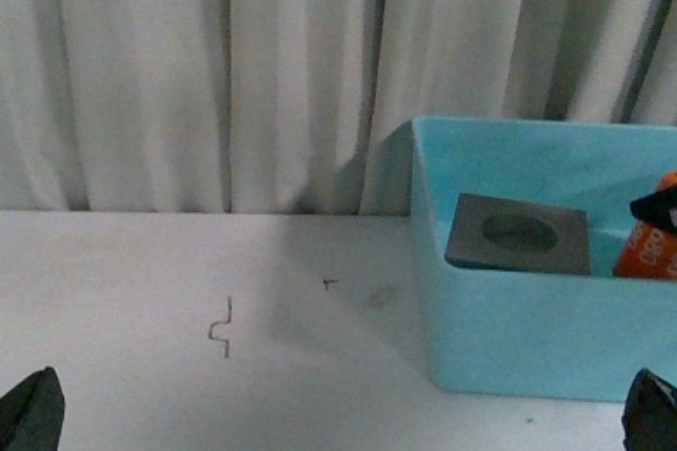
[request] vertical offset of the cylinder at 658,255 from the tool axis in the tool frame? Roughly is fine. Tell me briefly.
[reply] You'd move 0.17 metres down.
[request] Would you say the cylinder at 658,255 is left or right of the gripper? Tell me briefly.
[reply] Right, that's it.
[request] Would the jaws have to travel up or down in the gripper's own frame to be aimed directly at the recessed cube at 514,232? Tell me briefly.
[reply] It's down in the gripper's frame.
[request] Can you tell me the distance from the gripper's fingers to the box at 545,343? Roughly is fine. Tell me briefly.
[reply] Something like 0.37 metres.
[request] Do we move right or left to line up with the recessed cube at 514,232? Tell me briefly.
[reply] My answer: right.
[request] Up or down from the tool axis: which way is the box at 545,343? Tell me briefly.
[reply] It's down in the gripper's frame.
